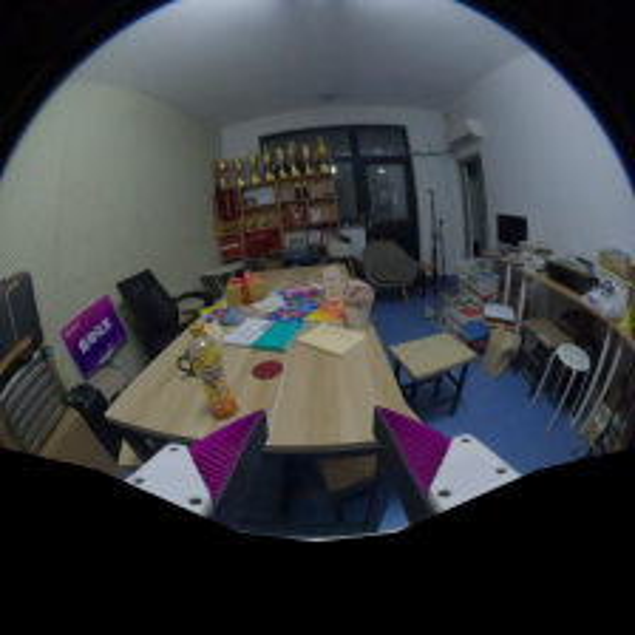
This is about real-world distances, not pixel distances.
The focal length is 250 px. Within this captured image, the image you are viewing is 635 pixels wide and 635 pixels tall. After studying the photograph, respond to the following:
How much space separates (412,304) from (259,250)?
2300mm

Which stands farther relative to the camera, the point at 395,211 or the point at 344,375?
the point at 395,211

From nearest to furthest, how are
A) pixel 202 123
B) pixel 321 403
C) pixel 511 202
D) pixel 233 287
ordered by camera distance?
pixel 321 403, pixel 233 287, pixel 511 202, pixel 202 123

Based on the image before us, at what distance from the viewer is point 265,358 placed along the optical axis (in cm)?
76.0

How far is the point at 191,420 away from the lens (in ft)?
1.628

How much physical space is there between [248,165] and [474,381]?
3.925 m

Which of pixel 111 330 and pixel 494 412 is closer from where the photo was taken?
pixel 494 412

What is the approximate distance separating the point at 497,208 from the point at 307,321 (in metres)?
2.936

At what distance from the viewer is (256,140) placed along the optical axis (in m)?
3.099

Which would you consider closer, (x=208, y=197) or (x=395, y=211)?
(x=208, y=197)

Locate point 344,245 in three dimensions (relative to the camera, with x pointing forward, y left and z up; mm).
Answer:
(3266, -363, 966)

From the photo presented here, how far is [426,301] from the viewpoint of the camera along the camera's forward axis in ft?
10.410

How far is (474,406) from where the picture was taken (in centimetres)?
131.1

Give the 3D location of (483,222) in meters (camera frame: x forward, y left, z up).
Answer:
(3.060, -2.621, 1.486)

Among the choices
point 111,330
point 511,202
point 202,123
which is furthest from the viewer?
point 202,123

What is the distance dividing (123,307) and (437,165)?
457.0cm

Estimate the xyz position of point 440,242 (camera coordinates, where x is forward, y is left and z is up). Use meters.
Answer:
(3.316, -1.865, 1.122)

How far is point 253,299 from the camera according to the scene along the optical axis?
1235 mm

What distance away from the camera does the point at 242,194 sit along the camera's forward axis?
10.774 ft

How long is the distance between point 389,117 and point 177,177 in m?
3.265

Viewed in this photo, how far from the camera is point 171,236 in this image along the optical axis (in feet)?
7.608

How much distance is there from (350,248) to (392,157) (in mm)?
1741

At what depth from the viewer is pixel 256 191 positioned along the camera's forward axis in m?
3.289
